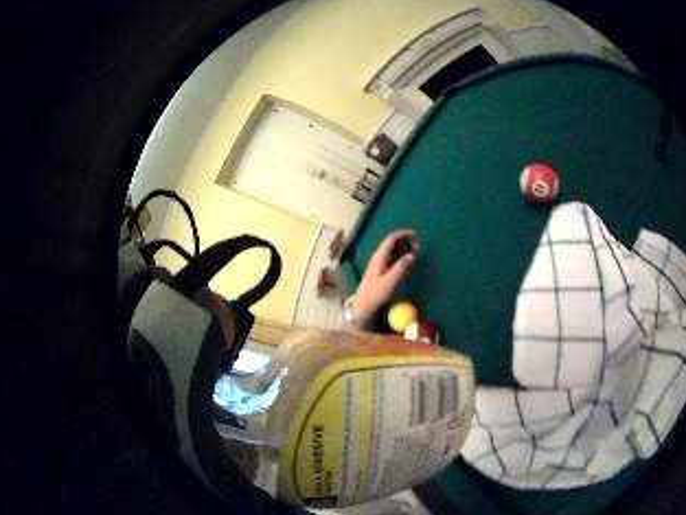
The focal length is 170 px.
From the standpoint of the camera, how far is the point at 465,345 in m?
0.176

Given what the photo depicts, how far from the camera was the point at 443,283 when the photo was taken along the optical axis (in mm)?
253

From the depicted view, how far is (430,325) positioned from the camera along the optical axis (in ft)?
0.761

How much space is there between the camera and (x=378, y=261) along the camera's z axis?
31.0 cm

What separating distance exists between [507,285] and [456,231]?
5.51 inches

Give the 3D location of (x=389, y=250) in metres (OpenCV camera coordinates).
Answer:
(0.087, -0.013, 0.311)

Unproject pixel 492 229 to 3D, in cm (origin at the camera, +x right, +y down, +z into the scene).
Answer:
(22.3, -4.7, 18.5)

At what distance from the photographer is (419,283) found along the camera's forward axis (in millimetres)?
309

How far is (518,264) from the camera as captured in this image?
136 millimetres

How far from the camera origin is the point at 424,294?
28.9 cm

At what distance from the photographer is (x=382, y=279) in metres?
0.285

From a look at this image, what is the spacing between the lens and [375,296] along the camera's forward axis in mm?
283

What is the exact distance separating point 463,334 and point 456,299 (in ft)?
0.191

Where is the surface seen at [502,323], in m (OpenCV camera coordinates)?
(0.197, 0.086, 0.136)
